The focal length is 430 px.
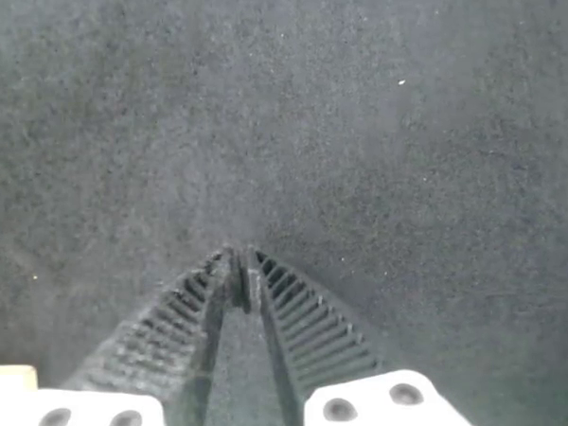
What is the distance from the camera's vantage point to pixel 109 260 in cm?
13.8

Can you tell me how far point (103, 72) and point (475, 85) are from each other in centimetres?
11.7

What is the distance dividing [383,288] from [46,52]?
5.18 inches

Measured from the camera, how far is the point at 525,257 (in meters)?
0.138

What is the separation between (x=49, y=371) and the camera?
14.1cm

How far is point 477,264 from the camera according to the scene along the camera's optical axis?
13.8cm

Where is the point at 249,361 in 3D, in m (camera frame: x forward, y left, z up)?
(0.139, 0.011, -0.047)

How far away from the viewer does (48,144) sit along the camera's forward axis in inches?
5.39

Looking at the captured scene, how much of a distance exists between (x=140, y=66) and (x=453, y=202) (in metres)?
0.108

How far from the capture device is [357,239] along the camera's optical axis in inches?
5.42

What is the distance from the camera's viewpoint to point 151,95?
13.6 cm

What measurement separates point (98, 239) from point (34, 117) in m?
0.044

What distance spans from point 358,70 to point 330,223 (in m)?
0.049

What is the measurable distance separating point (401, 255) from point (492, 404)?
5.7 centimetres

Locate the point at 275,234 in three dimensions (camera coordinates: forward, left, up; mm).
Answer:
(137, 3, -7)

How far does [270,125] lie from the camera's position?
0.136 metres

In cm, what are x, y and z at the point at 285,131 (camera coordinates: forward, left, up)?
(13.6, 0.0, 2.6)

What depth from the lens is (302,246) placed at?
138 mm
